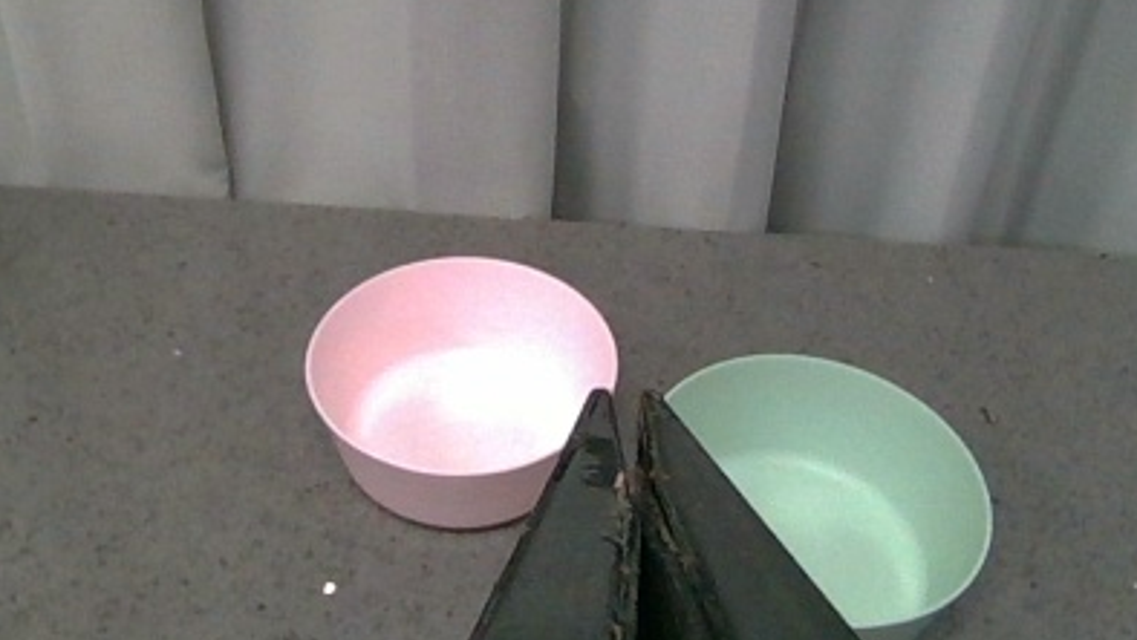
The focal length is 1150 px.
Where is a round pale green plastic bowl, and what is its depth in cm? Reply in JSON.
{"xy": [861, 480], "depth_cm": 43.5}
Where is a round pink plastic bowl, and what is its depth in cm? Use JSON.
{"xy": [457, 367], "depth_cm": 49.5}
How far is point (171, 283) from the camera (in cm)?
54.6
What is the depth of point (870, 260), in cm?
57.3
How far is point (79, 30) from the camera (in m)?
0.553
